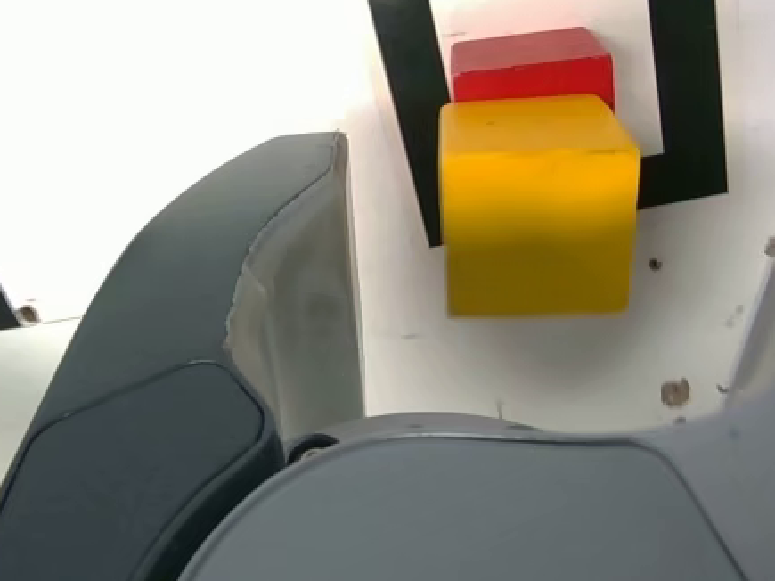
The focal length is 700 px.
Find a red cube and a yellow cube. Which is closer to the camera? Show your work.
Red cube: at (560, 61), depth ≈ 17.7 cm
Yellow cube: at (540, 173), depth ≈ 14.5 cm
Depths: 14.5 < 17.7
Answer: yellow cube
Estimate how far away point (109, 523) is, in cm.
6.1
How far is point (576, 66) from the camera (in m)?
0.176
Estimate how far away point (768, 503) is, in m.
0.053
